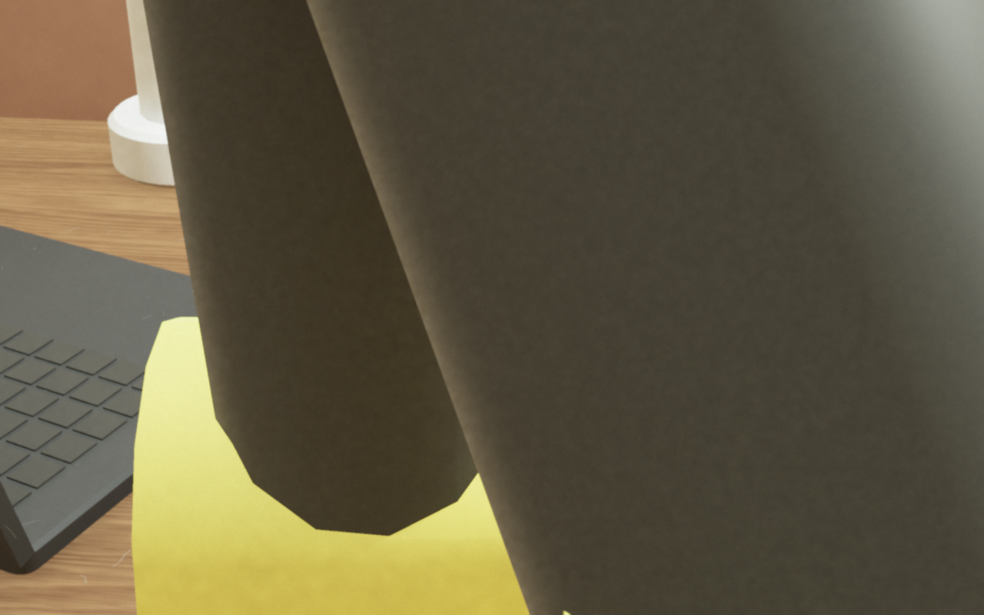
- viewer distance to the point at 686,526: 12.4 centimetres
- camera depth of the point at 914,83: 12.3 centimetres
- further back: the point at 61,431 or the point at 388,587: The point at 61,431
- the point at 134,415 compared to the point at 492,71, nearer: The point at 492,71
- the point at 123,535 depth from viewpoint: 51.1 centimetres
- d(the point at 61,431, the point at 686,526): 47.2 centimetres
